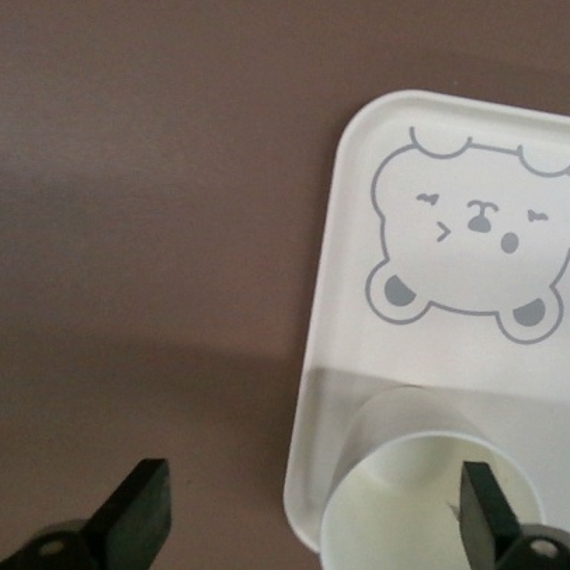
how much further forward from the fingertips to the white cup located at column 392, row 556 5.3 cm
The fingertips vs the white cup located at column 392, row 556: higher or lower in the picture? higher
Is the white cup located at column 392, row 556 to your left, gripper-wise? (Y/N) N
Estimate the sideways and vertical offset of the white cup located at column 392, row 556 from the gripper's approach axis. right by 2.8 cm, then down by 5.2 cm
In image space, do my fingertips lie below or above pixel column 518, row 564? above
